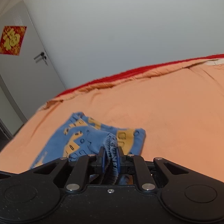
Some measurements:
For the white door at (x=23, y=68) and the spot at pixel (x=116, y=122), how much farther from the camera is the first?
That's about 1.085 m.

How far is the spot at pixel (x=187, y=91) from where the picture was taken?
0.275 m, roughly.

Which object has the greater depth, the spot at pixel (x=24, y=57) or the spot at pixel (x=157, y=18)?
The spot at pixel (x=24, y=57) lies farther out.

